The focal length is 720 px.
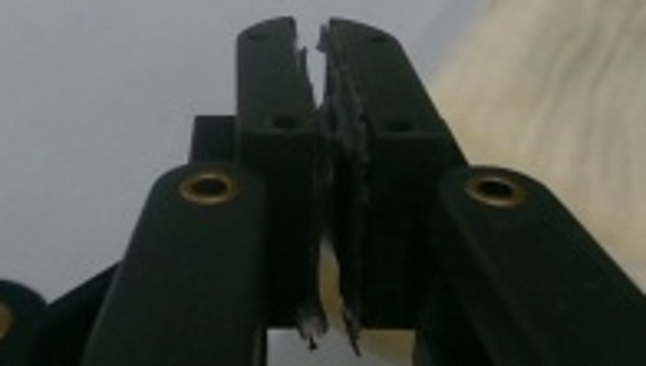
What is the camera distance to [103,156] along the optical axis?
16.8cm

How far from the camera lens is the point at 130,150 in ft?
0.557

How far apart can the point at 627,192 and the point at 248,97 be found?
4.99 inches

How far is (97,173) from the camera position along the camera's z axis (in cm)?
16.5

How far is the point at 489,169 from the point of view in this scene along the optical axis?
0.081m

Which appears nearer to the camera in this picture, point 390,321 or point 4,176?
point 390,321

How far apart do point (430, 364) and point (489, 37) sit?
0.432 ft

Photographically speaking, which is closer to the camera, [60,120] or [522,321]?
[522,321]

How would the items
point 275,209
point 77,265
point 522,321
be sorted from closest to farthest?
point 522,321 < point 275,209 < point 77,265

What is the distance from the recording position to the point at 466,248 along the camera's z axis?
7.1 cm

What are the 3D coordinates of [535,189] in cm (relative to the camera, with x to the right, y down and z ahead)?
(2.2, 0.0, 7.9)

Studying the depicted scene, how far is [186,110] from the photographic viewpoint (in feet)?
0.580

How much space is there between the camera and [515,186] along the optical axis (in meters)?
0.079

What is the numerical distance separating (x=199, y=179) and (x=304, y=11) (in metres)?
0.129

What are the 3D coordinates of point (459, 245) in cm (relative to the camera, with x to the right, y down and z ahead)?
(1.3, 0.6, 7.3)

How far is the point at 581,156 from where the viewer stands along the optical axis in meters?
0.186

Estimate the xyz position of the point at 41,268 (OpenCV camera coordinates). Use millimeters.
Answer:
(-61, 18, 153)

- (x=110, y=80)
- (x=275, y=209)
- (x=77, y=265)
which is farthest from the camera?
(x=110, y=80)

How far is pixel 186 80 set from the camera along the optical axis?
0.181 metres

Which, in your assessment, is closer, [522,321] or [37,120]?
[522,321]

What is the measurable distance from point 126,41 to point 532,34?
11.2 cm

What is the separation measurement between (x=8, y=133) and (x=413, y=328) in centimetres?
11.9

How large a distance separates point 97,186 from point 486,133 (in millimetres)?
95
